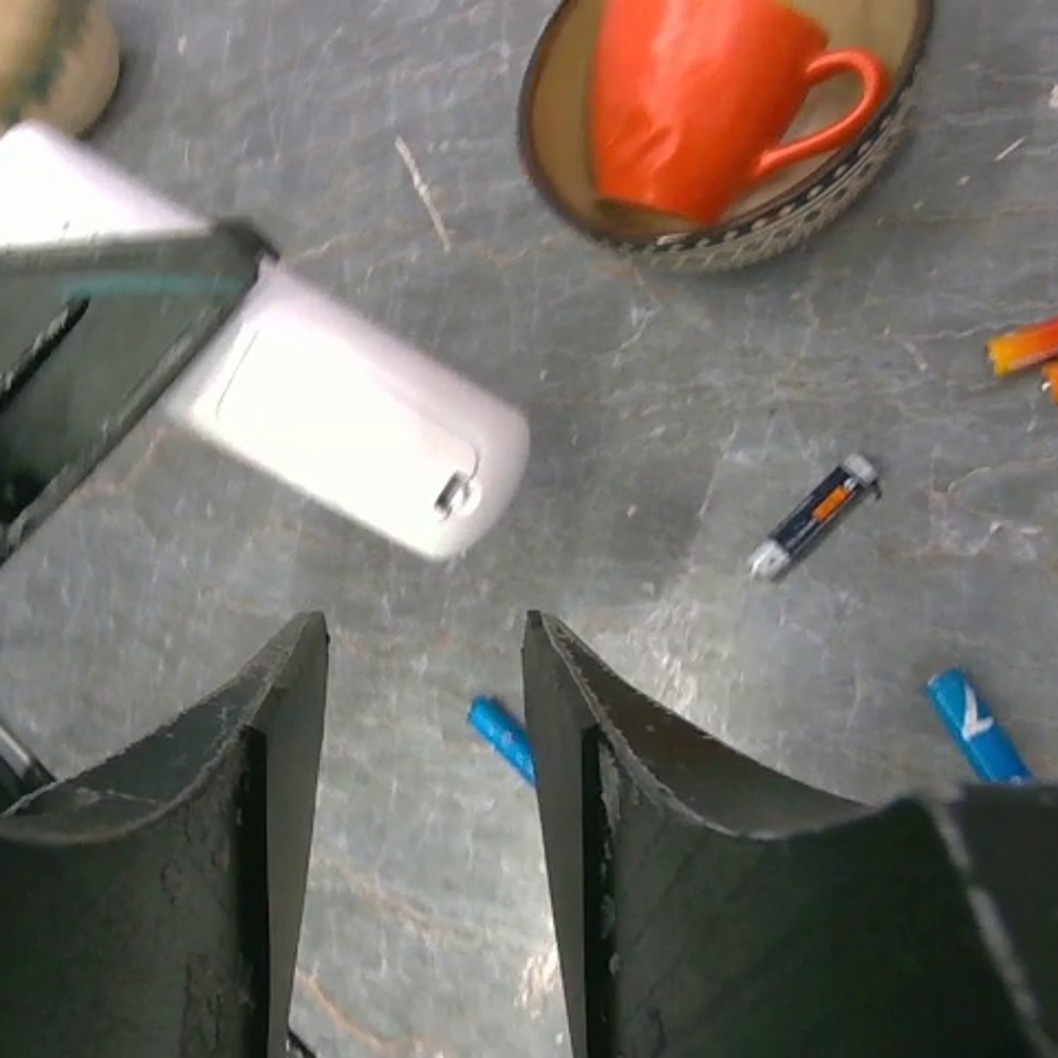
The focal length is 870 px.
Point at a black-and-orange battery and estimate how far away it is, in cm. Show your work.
Position in the image: (851, 479)
Edges: (750, 567), (872, 468)
Size in pixels = √((872 − 750)² + (567 − 468)²) = 157 px
Physical size ≈ 4.2 cm
Distance = focal length × physical size / size in pixels = 870 × 4.2 / 157 = 23.3 cm
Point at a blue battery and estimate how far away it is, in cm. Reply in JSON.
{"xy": [964, 715], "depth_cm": 21.1}
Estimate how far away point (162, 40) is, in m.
0.501
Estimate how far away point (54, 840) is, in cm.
4.2
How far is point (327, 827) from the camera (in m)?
0.317
